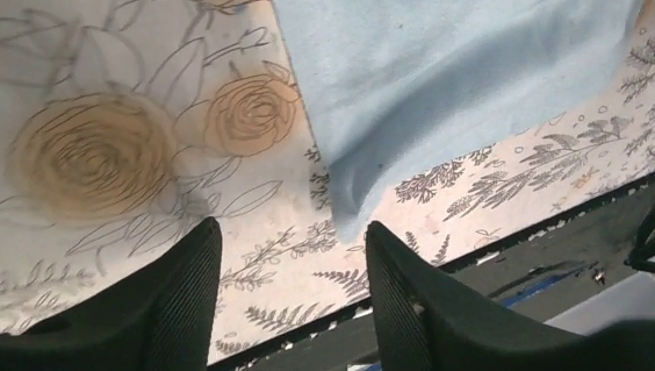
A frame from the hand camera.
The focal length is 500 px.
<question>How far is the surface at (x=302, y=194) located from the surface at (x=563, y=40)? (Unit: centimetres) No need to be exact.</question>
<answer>11 centimetres</answer>
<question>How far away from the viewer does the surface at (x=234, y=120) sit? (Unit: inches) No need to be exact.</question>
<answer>5 inches</answer>
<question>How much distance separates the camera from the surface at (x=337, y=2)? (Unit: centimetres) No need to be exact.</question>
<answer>13 centimetres</answer>
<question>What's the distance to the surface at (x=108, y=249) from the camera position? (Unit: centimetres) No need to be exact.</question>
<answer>14 centimetres</answer>
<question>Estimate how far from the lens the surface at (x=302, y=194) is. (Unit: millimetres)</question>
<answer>166 millimetres</answer>
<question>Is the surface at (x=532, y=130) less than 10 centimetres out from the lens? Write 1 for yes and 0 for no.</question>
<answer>0</answer>
